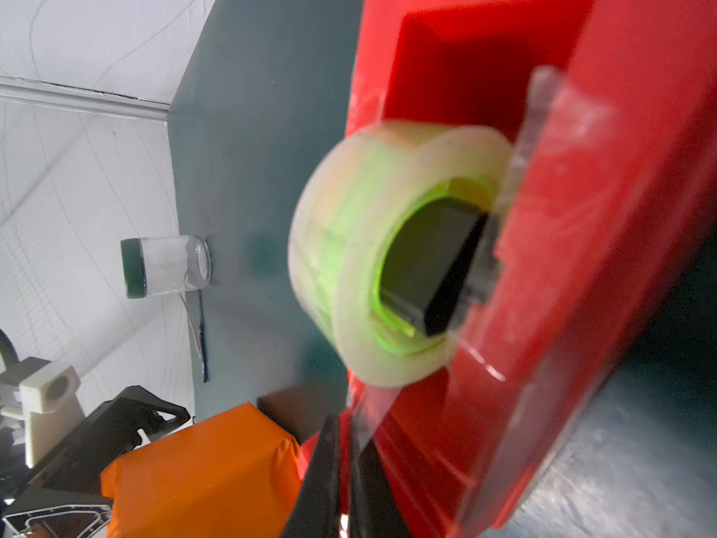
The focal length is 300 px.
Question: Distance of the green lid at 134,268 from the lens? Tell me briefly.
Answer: The z-distance from the camera to the green lid at 134,268 is 404 millimeters.

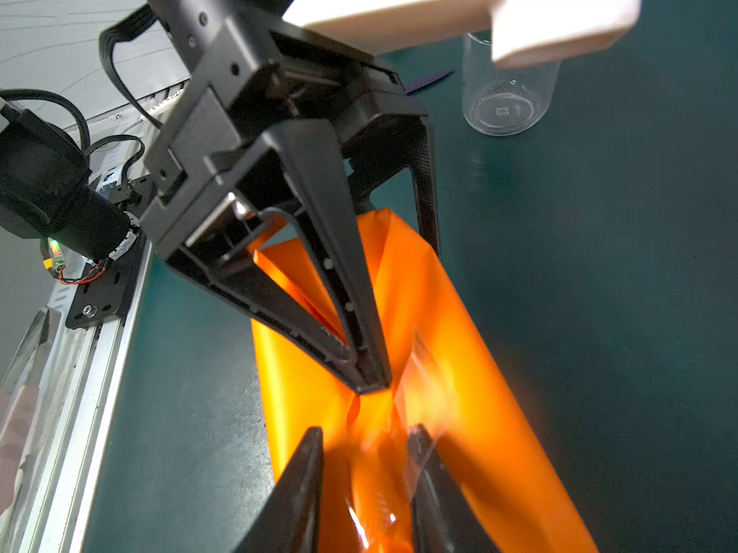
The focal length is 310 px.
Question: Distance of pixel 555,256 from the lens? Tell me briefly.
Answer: The z-distance from the camera to pixel 555,256 is 264 millimeters.

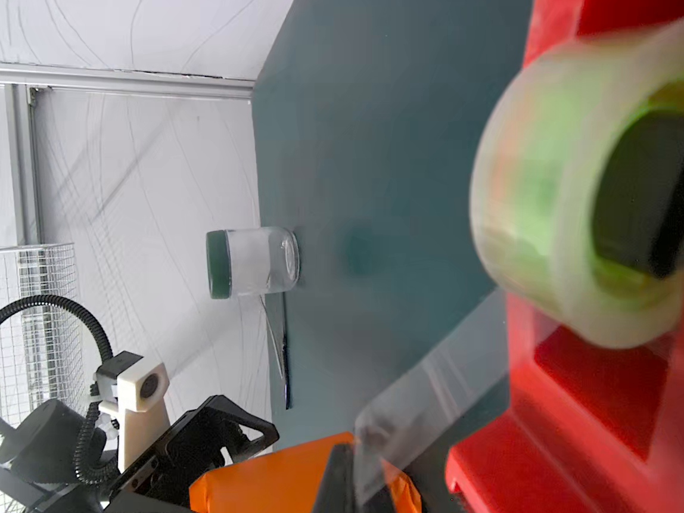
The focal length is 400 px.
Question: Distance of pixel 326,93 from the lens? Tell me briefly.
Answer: The z-distance from the camera to pixel 326,93 is 391 millimeters.

